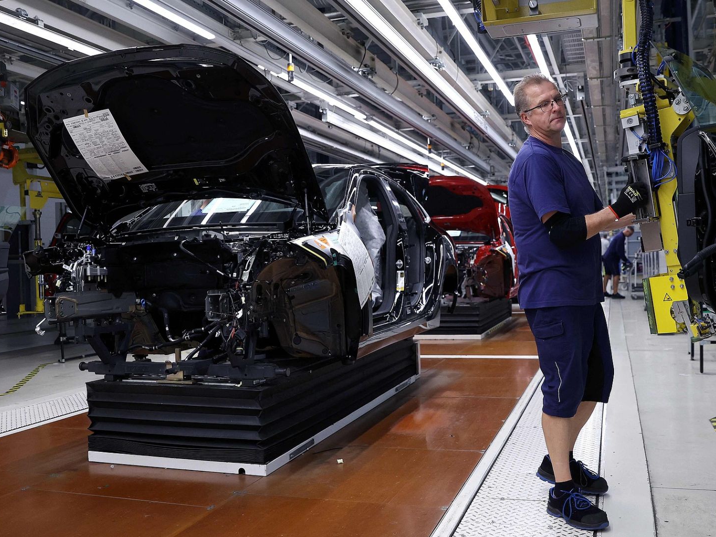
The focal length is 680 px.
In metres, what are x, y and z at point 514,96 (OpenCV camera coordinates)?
(0.63, -0.70, 2.72)

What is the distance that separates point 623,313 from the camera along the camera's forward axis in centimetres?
1153

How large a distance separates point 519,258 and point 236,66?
147cm

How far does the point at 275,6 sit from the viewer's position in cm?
626

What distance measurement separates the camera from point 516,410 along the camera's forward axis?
4.35 metres

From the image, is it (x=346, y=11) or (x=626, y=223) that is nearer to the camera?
(x=626, y=223)

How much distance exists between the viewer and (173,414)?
3429mm

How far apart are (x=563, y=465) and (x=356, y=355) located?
139 centimetres

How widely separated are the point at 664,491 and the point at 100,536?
2.33 metres

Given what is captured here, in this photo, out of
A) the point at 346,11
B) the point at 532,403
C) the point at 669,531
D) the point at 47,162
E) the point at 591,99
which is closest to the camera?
the point at 669,531

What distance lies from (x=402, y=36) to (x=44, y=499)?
5.37m

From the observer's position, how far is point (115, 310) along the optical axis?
11.6 ft

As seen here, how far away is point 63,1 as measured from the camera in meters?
7.84

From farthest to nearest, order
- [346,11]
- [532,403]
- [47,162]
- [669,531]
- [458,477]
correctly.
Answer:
[346,11]
[532,403]
[47,162]
[458,477]
[669,531]

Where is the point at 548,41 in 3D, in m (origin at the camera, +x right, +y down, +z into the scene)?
(2.32, -2.76, 8.17)

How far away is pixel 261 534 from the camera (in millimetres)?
2561

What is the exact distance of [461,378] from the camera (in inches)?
221

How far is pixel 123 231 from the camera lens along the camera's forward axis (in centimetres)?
403

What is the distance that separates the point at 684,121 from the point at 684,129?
37 mm

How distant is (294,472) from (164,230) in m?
1.55

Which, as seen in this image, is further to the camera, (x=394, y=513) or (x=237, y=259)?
(x=237, y=259)

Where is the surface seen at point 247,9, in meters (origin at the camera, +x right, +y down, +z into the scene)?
(-0.96, -2.25, 5.89)

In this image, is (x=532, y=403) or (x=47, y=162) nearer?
(x=47, y=162)
